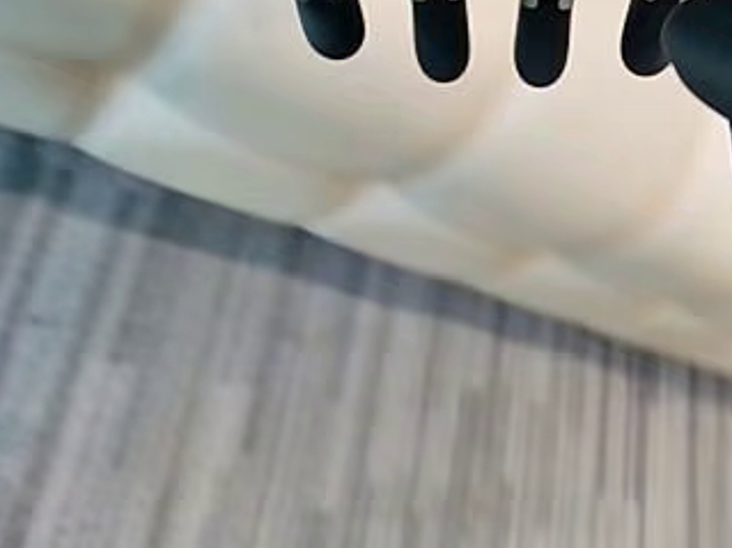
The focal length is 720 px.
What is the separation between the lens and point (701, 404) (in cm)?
104.8

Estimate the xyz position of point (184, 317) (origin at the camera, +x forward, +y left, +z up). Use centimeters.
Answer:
(67.4, 15.6, -3.7)

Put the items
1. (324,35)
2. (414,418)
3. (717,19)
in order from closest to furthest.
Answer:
(717,19)
(324,35)
(414,418)

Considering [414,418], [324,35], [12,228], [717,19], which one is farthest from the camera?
[414,418]

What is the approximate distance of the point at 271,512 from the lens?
695mm

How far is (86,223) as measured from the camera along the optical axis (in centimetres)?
64.1

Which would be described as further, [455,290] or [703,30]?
[455,290]

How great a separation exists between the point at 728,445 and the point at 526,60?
1.076 m

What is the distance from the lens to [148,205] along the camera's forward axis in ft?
2.196

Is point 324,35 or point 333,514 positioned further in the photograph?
point 333,514

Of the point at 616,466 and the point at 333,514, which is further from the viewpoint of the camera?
the point at 616,466

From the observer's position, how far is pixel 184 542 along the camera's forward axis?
652 mm

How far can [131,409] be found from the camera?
0.642 m

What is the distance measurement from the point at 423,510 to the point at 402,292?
23.1 centimetres

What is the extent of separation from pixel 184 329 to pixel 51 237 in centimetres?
13.0

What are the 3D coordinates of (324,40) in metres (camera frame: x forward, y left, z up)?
(0.180, 0.010, 0.059)

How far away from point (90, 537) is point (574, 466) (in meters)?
0.553

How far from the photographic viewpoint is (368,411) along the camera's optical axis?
29.97 inches

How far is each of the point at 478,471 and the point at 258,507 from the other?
261 mm

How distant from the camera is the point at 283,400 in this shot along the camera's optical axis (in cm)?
71.3

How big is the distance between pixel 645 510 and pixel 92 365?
28.51 inches

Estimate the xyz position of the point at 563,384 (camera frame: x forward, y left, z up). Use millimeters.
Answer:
(909, -254, -143)

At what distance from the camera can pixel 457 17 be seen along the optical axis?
17.5 cm
